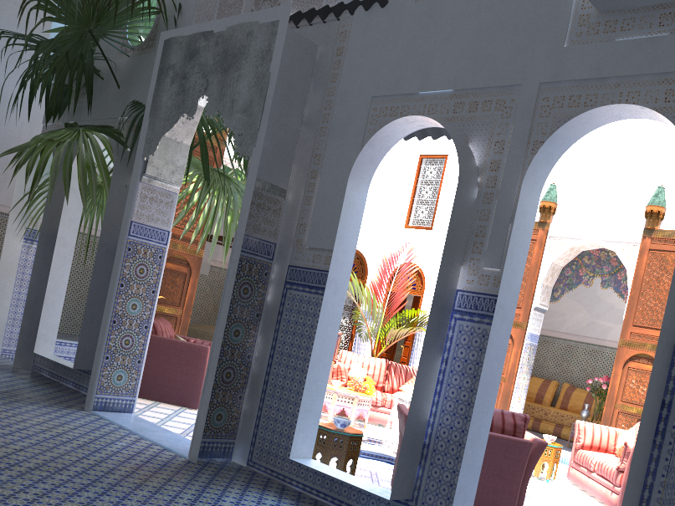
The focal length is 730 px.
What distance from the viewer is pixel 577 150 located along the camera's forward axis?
813 cm

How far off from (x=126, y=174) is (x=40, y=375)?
67.5 inches

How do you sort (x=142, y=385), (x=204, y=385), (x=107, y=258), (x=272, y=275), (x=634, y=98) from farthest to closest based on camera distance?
(x=142, y=385) → (x=107, y=258) → (x=272, y=275) → (x=204, y=385) → (x=634, y=98)

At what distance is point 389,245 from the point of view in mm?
9725

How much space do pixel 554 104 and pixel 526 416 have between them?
1715 mm

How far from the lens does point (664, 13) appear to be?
9.12 feet

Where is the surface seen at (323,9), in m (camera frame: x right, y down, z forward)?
(-0.07, -1.29, 4.14)

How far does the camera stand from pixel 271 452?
3.74 m

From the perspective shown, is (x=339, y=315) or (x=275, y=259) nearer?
(x=339, y=315)

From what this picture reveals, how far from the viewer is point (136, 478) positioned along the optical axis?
3.18m

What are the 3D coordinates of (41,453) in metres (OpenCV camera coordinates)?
(-1.34, 0.91, 3.29)

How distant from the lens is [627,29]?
9.42 ft

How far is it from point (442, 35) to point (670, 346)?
1.83 metres

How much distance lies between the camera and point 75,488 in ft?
9.39

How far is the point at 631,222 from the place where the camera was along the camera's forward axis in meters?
7.50

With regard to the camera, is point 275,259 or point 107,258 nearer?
point 275,259

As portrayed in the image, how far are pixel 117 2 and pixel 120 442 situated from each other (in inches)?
111

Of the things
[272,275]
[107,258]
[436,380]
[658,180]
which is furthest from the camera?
[658,180]

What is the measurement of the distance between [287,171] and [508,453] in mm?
1928

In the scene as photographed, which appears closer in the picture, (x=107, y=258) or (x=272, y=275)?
(x=272, y=275)

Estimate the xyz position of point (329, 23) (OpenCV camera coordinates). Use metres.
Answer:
(-0.04, -1.23, 4.16)

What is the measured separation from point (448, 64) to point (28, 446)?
261 centimetres

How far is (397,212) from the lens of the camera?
9.79 metres
